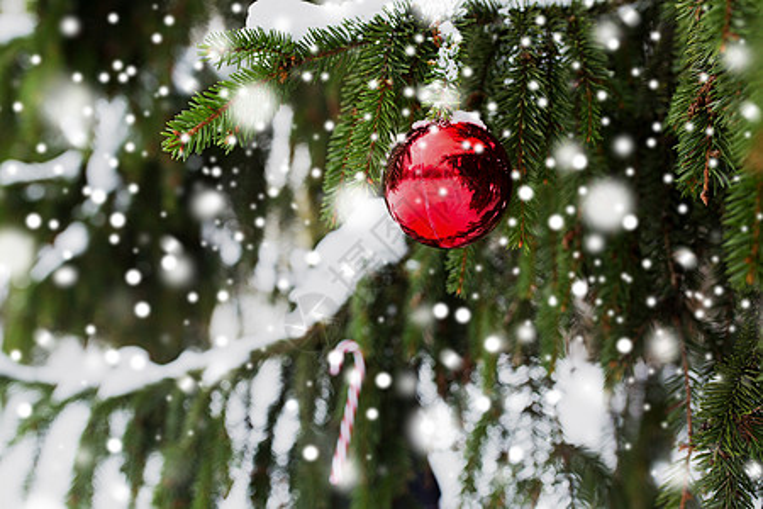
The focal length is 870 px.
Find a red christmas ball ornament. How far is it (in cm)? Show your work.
Location: (448, 184)
Edges: (407, 234), (489, 133)
Span in the image = sqrt((489 - 407)^2 + (234 - 133)^2) = 130 px
Actual span ≈ 8.0 cm
Depth = focal length * actual span / span in the image = 870 * 8.0 / 130 = 53.5 cm
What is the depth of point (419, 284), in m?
0.773
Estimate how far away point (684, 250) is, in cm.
73.0
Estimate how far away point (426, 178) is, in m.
0.530
